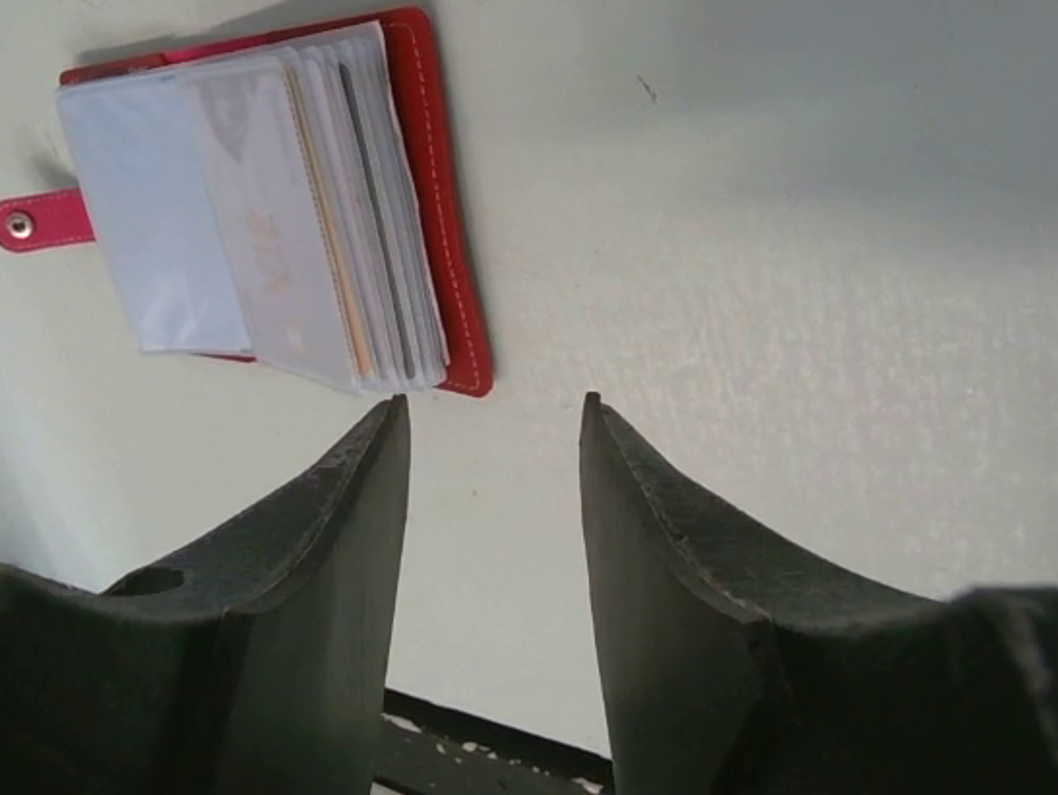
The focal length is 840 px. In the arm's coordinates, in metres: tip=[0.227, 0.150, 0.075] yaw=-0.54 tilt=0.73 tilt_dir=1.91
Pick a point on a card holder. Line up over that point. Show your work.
Card holder: at (39, 222)
Spot straight below the gripper: (651, 299)
Error right in the image ≈ -0.241 m
Error up in the image ≈ -0.022 m (measured parallel to the ground, though from here the point appears above the landing spot)
Image right, in the arm's axes = (cos(yaw), sin(yaw)) = (cos(-0.54), sin(-0.54)) = (0.858, -0.514)
Image up, in the arm's axes = (-sin(yaw), cos(yaw)) = (0.514, 0.858)
Move = error right · image right + error up · image up = -0.241 · (0.858, -0.514) + (-0.022) · (0.514, 0.858) = (-0.218, 0.105) m
Goal = tip + move = (0.227, 0.150) + (-0.218, 0.105) = (0.009, 0.255) m
Distance to move = √((-0.218)² + 0.105²) = 0.242 m
Lined up already (within 0.02 m)? 0.242 ≥ 0.02, so no
